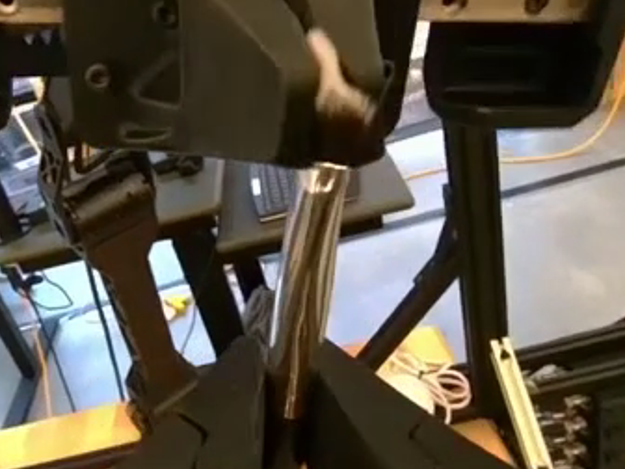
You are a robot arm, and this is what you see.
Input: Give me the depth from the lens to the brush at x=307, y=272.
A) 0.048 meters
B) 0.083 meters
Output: B
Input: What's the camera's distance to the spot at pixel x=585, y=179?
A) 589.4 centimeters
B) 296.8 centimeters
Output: B
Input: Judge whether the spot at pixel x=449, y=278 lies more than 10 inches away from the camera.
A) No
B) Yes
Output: B
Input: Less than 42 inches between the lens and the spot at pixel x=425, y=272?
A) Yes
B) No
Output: A
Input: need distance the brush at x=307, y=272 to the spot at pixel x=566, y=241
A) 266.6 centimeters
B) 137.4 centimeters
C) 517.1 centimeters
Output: A
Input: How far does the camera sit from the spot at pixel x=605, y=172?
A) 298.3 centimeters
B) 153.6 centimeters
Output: A
